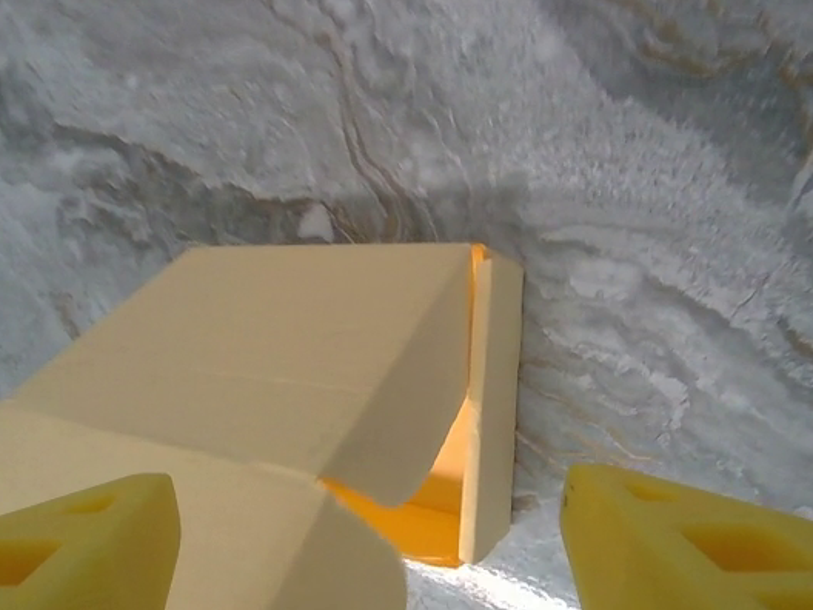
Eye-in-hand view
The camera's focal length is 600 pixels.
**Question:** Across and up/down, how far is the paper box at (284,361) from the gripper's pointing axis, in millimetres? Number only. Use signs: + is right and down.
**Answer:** [-24, 28]

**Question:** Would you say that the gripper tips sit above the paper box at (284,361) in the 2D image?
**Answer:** no

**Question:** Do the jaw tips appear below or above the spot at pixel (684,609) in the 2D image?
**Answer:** above

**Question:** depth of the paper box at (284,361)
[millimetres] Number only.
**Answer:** 177

